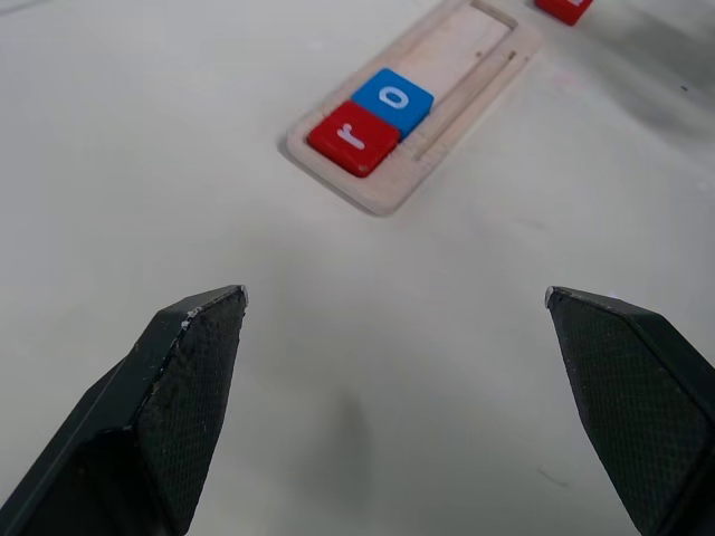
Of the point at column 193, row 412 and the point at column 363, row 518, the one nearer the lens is the point at column 193, row 412.
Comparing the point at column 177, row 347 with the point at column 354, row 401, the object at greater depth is the point at column 354, row 401.
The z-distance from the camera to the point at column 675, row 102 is 245 mm.
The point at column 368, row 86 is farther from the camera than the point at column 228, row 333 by 116 mm.
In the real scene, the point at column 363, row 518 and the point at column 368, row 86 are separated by 177 mm, point to point.
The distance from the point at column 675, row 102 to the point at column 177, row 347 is 293 mm.
